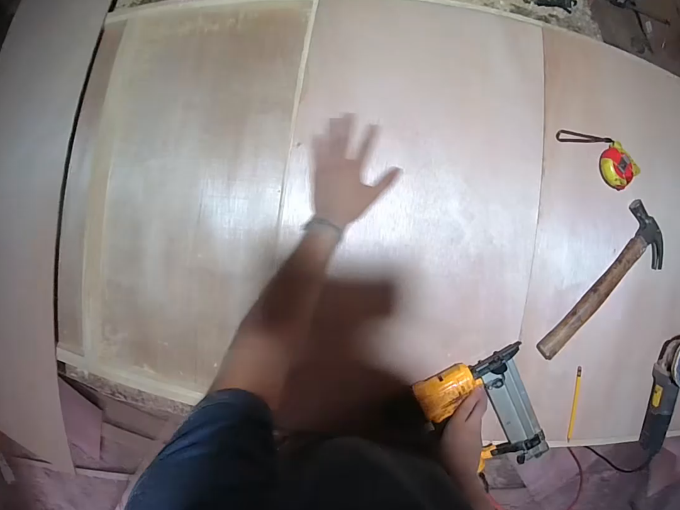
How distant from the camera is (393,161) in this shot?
23.24 inches

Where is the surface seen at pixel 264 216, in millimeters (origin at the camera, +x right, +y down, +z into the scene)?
(-131, -66, 657)

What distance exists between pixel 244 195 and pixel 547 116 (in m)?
0.55

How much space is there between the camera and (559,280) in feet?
1.90

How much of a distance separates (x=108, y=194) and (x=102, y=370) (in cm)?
37.2

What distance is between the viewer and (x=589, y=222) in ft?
1.89

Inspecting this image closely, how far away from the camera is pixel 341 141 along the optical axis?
1.942ft

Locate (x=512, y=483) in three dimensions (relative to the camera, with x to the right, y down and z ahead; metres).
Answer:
(0.743, 0.982, 1.330)

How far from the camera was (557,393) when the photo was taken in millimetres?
598

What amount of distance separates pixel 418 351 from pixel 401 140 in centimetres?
34.1

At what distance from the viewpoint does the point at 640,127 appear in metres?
0.54

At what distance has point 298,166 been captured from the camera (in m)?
0.60

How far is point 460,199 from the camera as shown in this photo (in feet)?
1.94

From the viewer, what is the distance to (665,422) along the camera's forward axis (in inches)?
20.43

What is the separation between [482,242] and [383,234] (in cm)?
16.1

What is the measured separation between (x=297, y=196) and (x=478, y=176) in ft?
0.95

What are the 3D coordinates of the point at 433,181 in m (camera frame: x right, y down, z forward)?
(0.146, -0.115, 0.590)

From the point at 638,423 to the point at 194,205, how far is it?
100.2 cm
